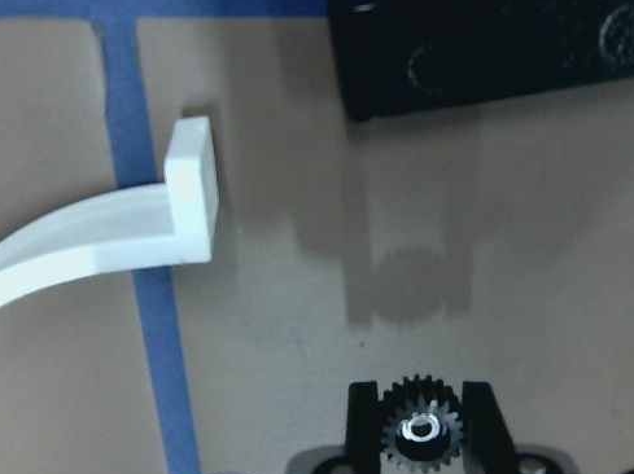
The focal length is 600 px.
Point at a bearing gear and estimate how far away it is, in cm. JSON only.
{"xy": [423, 409], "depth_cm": 14.6}
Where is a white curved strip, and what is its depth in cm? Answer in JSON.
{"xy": [145, 227], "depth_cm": 13.4}
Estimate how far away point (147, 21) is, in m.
0.135
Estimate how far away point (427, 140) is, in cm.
15.4
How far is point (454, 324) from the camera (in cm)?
18.0
